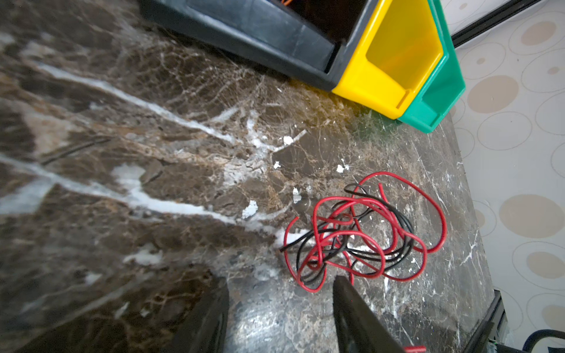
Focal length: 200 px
Moving the yellow bin at (399, 50) which way, left or right, would make it less off-centre in the picture? -> left
Which side of the frame, left or right, is free of the yellow bin at (399, 50)? -> left
